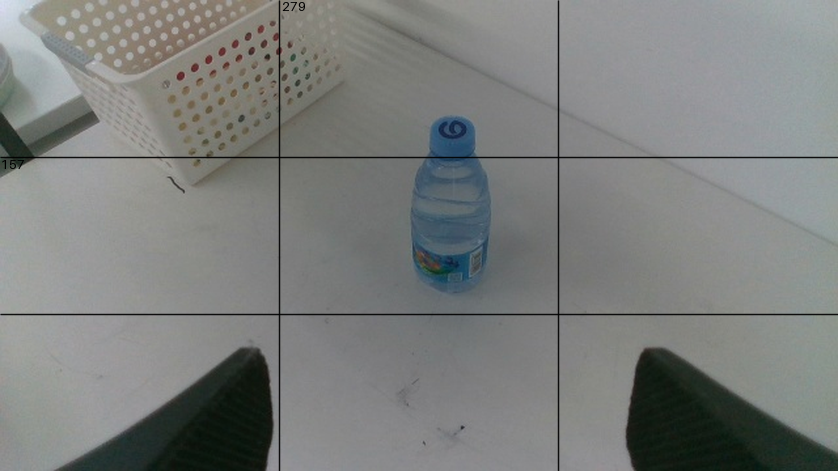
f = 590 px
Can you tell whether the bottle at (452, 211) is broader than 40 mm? Yes.
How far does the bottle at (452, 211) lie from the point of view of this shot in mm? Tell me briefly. The bottle at (452, 211) lies at roughly 440 mm from the camera.
